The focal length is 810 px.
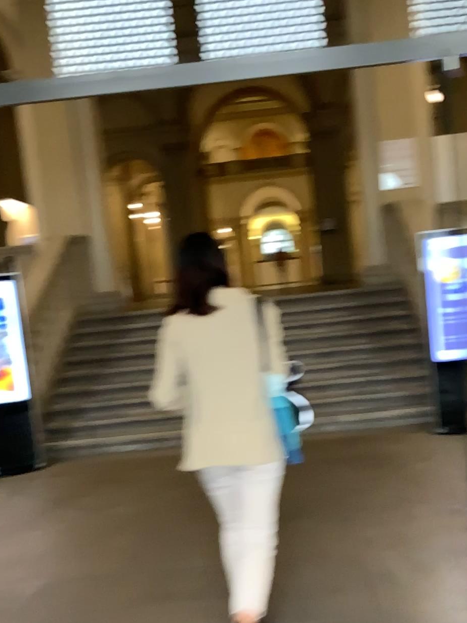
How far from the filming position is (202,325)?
3144 mm

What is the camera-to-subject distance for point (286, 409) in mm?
3140

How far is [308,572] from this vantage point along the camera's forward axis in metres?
4.07

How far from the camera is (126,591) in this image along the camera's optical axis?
4.08m

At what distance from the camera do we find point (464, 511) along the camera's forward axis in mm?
4761

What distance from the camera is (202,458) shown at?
3.09 meters

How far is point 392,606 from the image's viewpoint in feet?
11.6

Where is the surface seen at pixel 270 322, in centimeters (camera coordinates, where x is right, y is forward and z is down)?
(15, 318, 4)

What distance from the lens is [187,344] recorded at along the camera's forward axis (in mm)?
3147

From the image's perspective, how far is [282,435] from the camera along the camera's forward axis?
312 cm
